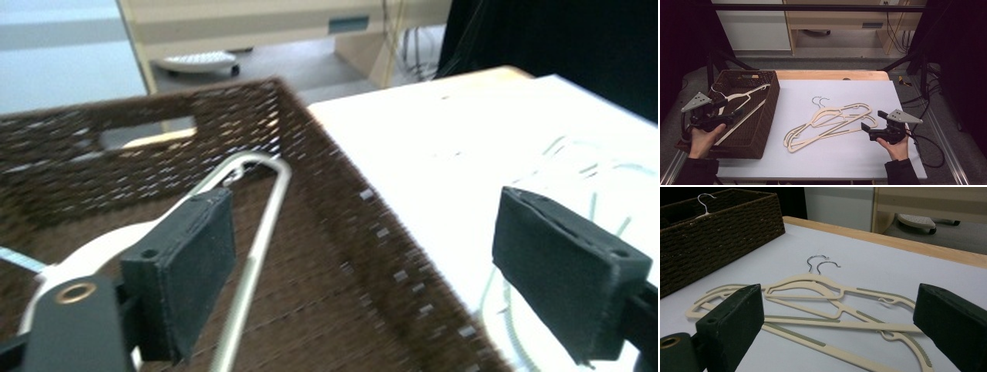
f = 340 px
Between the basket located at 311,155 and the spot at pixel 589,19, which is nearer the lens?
the basket located at 311,155
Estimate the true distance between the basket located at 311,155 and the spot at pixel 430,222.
0.158 m
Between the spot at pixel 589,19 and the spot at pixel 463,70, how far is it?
0.577 m
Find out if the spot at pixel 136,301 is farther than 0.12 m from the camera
no
